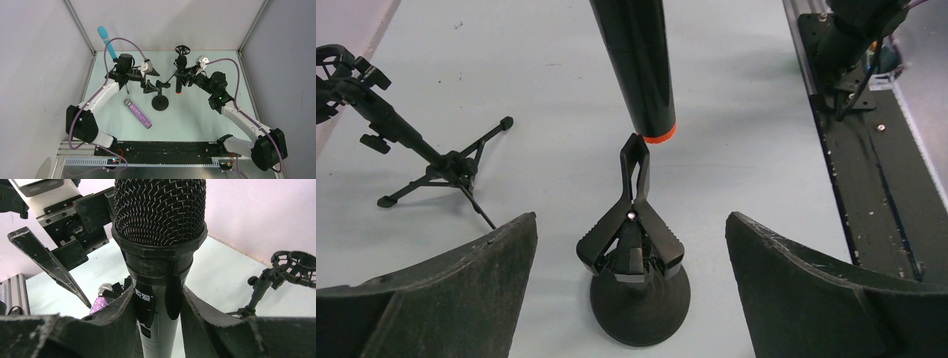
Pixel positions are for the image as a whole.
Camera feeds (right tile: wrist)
> Looking at this frame, how far are the fingertips from the round-base stand seen at [638, 249]?
0.7 inches.
